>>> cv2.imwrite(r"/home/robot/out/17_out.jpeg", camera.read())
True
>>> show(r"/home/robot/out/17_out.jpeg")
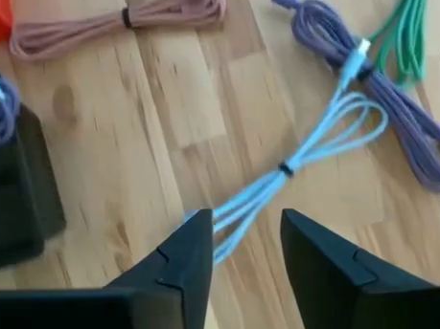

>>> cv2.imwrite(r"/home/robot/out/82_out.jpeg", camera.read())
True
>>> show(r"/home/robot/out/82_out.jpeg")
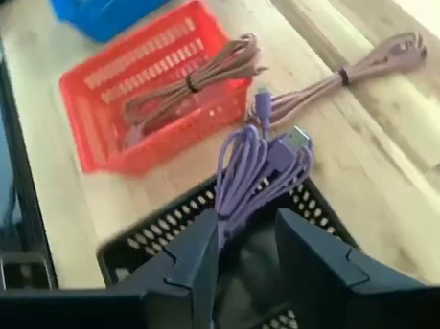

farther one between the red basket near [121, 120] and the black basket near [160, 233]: the red basket
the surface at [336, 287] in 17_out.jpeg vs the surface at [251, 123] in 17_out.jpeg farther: the surface at [251, 123] in 17_out.jpeg
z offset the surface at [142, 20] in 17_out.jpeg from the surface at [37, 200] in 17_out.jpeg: 3.5 cm
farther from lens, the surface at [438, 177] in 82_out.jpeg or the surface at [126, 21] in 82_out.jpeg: the surface at [126, 21] in 82_out.jpeg
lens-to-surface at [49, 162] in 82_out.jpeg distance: 33.5 cm
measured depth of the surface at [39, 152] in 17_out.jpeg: 21.2 cm
